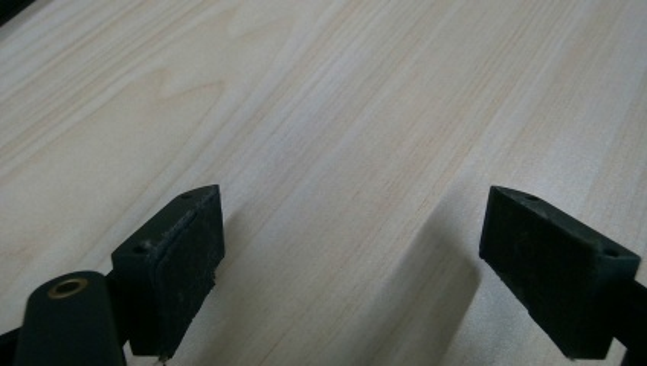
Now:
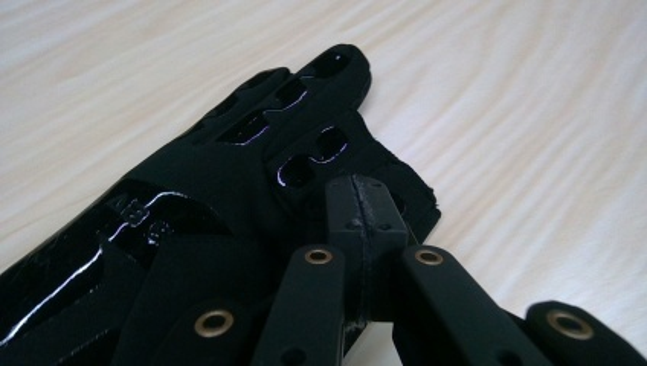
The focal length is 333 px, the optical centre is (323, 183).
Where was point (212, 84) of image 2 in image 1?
out of view
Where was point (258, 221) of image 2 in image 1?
out of view
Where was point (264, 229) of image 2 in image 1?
out of view
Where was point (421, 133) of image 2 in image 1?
out of view
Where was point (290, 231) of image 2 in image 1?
out of view
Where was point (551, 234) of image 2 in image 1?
out of view
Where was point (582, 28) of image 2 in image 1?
out of view
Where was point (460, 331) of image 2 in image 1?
on the gripper
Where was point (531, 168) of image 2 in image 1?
out of view
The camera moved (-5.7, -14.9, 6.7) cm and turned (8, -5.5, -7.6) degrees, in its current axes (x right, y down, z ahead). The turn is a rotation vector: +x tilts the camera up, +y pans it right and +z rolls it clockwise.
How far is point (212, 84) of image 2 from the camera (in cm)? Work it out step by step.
In image 1: out of view, so can't triangulate
Estimated depth ≈ 15.4 cm
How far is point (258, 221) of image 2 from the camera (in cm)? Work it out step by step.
In image 1: out of view, so can't triangulate
Estimated depth ≈ 9.6 cm
